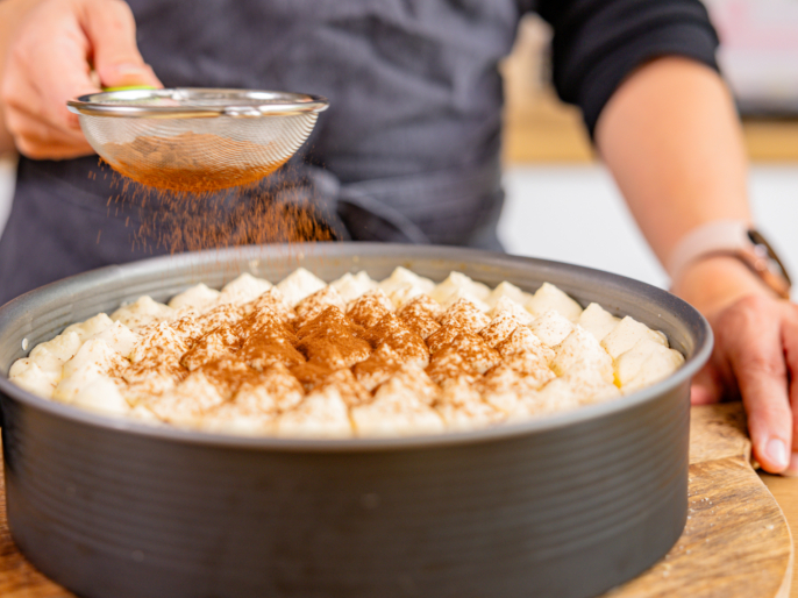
Say the depth of the sieve rim at (198,111). 51.4 centimetres
Length of the tiramisu cake at (344,356)? 28.3 centimetres
How much length does the sieve rim at (198,111) have? 11.0 centimetres
In this image, which is closer: the metal sieve at (196,134) or the watch at (734,248)? the metal sieve
